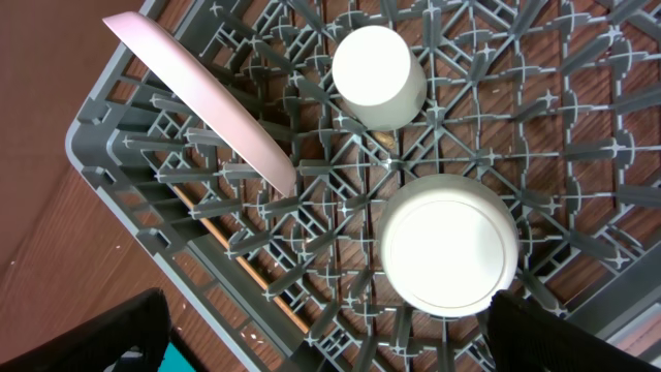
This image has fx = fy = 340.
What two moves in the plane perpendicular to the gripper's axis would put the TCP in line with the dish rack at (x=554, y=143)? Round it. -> Right by 0.21 m, then down by 0.02 m.
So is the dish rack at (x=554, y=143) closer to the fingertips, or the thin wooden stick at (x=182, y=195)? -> The dish rack.
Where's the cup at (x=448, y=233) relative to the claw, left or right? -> Right.
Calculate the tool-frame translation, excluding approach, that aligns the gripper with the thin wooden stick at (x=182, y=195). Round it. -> Left by 0.18 m, then down by 0.11 m.
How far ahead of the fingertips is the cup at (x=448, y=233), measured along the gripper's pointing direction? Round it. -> 0.14 m.
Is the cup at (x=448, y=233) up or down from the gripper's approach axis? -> Down.
